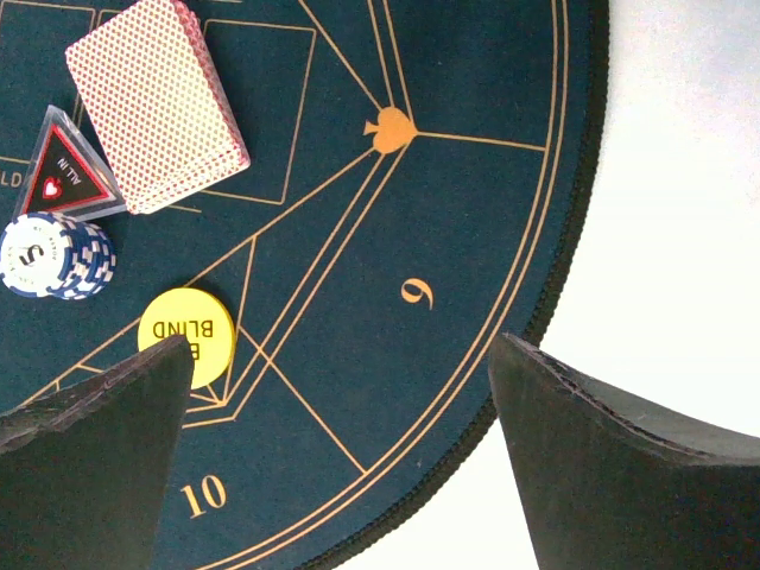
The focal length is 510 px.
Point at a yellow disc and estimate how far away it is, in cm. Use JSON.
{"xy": [187, 311], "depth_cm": 25.2}
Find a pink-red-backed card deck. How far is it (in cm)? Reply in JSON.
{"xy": [138, 62], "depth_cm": 25.1}
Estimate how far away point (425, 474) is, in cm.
23.3
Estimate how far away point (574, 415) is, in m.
0.093
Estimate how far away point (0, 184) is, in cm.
28.2
